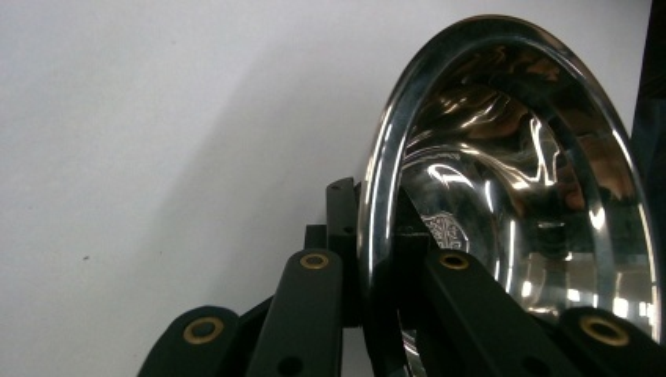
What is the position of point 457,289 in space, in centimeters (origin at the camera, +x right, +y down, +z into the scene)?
(2.3, 1.9, 6.3)

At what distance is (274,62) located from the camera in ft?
0.421

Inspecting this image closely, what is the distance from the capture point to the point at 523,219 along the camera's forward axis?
15.6 centimetres

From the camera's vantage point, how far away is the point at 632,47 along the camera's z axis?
0.751 ft

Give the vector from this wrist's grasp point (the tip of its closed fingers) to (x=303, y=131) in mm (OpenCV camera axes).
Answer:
(-21, -29, 15)

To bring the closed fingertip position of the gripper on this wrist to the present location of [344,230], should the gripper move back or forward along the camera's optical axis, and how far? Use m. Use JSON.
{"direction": "back", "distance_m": 0.029}

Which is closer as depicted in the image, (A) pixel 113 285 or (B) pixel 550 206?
(A) pixel 113 285

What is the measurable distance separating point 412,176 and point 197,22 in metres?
0.099

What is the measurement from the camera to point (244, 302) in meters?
0.111

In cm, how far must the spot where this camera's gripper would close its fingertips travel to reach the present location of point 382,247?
4.0

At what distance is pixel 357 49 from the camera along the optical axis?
144 millimetres

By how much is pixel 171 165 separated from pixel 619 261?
0.553ft

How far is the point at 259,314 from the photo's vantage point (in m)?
0.068

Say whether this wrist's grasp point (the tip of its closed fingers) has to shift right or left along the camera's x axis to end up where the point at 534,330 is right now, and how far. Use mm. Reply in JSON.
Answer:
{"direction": "right", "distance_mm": 22}

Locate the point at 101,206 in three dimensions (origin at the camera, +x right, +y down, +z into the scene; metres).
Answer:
(-0.069, 0.005, 0.100)

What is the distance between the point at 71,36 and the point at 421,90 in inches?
4.23

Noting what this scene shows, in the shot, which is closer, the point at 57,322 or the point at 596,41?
the point at 57,322

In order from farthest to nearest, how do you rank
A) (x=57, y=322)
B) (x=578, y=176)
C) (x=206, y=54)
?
(x=578, y=176), (x=206, y=54), (x=57, y=322)

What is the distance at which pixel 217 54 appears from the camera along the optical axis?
121 millimetres

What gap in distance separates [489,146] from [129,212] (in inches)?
5.58

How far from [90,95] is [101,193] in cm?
3.1

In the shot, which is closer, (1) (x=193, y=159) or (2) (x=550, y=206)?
(1) (x=193, y=159)

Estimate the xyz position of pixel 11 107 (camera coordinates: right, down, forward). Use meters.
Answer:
(-0.091, -0.023, 0.096)

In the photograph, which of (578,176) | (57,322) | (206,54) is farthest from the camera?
(578,176)

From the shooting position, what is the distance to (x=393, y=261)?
0.076 meters

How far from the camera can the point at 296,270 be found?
0.070 meters

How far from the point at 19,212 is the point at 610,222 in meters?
0.202
